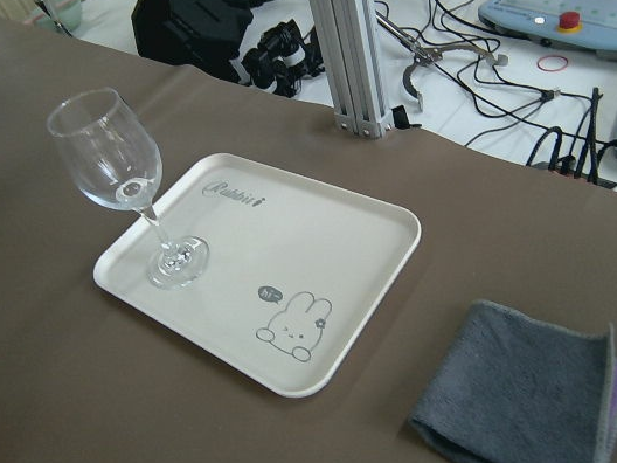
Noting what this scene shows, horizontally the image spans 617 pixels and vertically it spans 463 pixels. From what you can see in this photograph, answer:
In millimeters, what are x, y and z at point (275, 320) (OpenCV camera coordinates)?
(-30, 81, 490)

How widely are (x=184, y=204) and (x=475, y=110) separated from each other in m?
0.44

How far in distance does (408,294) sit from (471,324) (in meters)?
0.06

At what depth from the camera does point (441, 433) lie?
38.6 cm

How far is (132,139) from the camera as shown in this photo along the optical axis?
45.8 centimetres

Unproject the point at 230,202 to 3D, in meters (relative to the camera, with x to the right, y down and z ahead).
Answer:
(-0.087, -0.032, 0.605)

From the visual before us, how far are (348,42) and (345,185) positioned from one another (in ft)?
0.50

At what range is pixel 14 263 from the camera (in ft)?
2.05

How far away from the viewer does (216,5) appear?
0.95m

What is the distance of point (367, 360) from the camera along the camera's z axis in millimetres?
447

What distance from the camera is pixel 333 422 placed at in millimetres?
419

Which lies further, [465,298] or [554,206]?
[554,206]

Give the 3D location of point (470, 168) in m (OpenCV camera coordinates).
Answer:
(0.167, -0.065, 0.558)

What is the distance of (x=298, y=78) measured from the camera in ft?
3.05

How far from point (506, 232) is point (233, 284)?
263 mm

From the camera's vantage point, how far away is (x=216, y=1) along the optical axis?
958 mm

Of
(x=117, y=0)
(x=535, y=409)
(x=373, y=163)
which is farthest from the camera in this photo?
(x=117, y=0)

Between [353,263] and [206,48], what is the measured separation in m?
0.60

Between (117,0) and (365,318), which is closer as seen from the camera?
(365,318)

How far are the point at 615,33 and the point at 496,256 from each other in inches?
20.44

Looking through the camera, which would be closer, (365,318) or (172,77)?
(365,318)

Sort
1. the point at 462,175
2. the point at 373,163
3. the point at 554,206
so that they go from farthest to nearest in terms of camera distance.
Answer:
the point at 373,163 > the point at 462,175 > the point at 554,206

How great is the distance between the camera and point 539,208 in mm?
506
